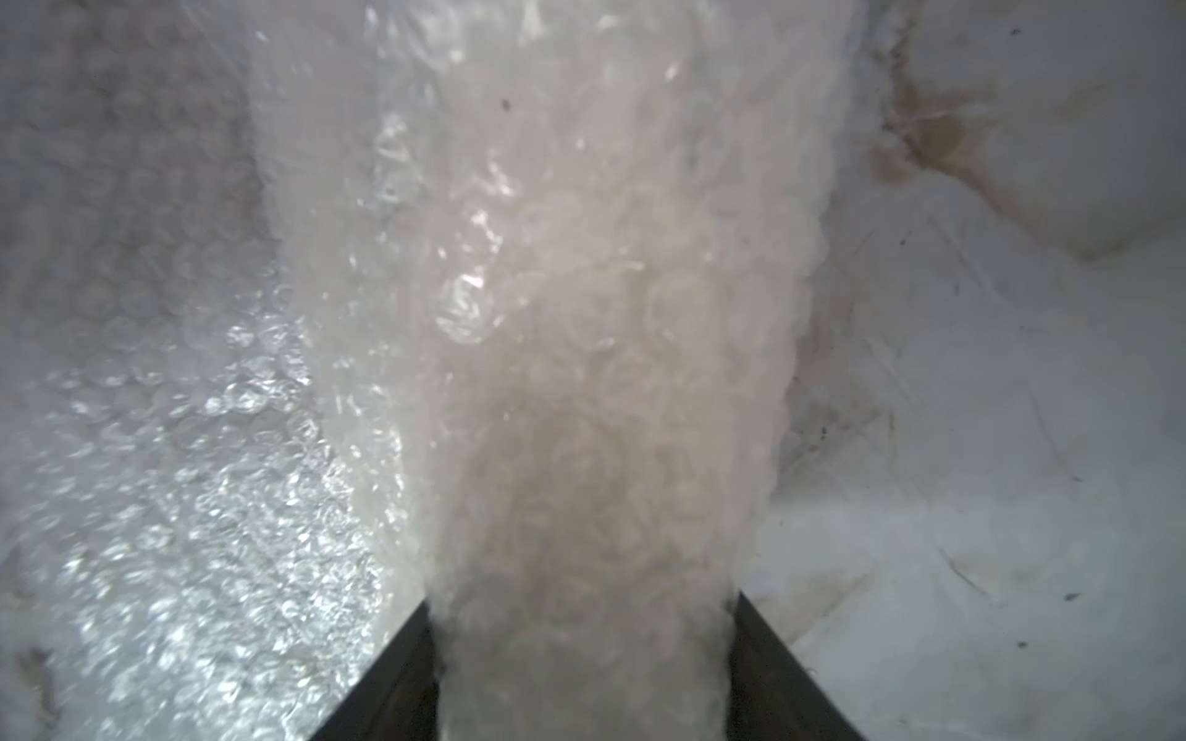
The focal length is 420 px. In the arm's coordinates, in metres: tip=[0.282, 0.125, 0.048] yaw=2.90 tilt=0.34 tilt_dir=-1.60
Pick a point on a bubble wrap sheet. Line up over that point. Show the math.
Bubble wrap sheet: pixel (195, 502)
Spot straight below the gripper: (597, 523)
Gap right in the picture ~ -0.133 m
Gap up in the picture ~ 0.003 m
Picture right, in the arm's axes = (cos(yaw), sin(yaw)) = (cos(2.90), sin(2.90)) = (-0.971, 0.239)
Picture up, in the arm's axes = (-sin(yaw), cos(yaw)) = (-0.239, -0.971)
Move = gap right * picture right + gap up * picture up = -0.133 * (-0.971, 0.239) + 0.003 * (-0.239, -0.971) = (0.128, -0.035) m
Goal = tip + move = (0.282, 0.125) + (0.128, -0.035) = (0.410, 0.090) m
Length of the move = sqrt(0.128**2 + (-0.035)**2) = 0.133 m
Lined up already (within 0.02 m)? 0.133 >= 0.02, so no
